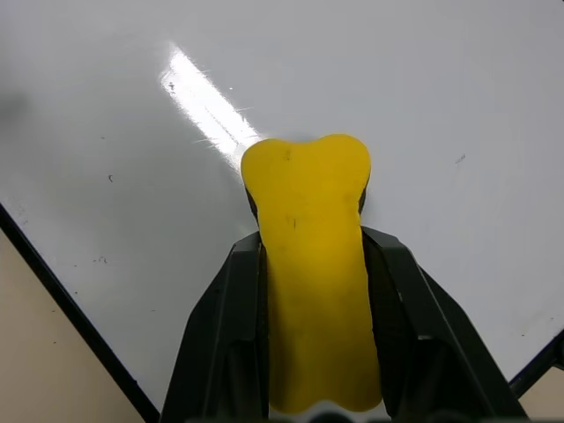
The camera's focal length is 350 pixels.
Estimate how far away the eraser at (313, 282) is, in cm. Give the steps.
True size: about 6.3 cm
Endpoints: (304, 142), (321, 400)
Size in the image = sqrt((321 - 304)^2 + (400 - 142)^2) = 259 px
Depth = focal length * true size / size in the image = 350 * 6.3 / 259 = 8.5 cm
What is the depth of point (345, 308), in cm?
8.0
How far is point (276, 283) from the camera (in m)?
0.082
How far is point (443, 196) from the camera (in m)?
0.115
